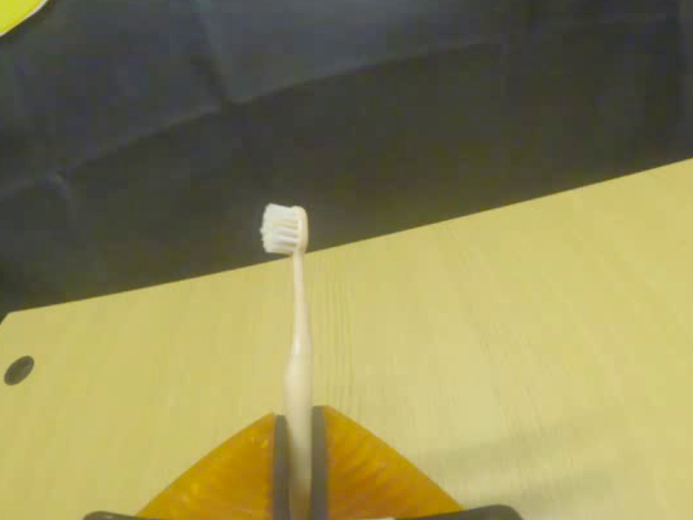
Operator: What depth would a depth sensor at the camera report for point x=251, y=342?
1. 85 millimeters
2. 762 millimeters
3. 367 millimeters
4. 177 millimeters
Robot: 3. 367 millimeters
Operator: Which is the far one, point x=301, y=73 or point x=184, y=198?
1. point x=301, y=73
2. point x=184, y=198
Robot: 2. point x=184, y=198
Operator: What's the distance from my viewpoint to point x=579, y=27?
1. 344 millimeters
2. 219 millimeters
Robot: 1. 344 millimeters
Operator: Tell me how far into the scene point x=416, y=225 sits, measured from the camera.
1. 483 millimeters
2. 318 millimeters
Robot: 1. 483 millimeters
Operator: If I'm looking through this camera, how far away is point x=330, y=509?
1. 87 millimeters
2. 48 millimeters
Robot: 1. 87 millimeters
